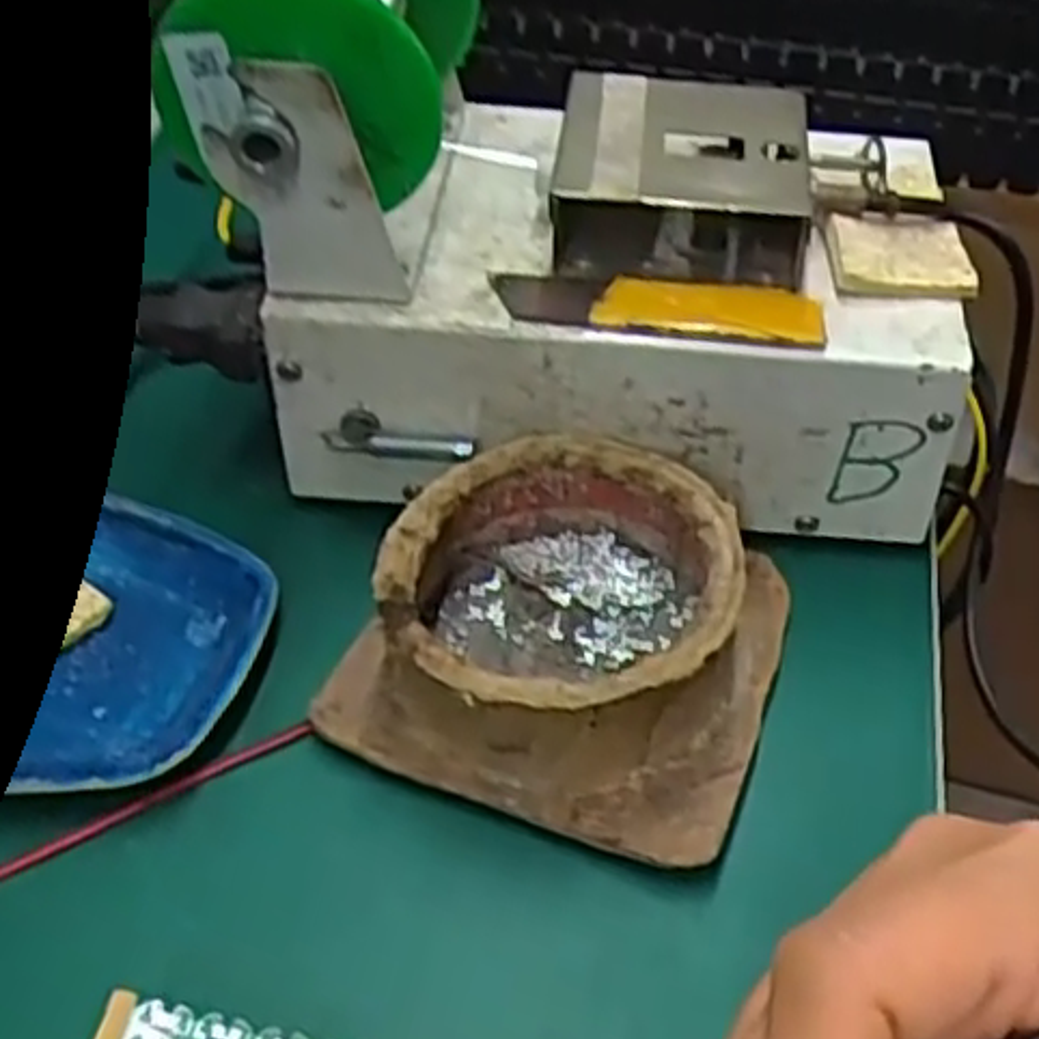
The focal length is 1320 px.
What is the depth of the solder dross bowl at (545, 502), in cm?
32.1
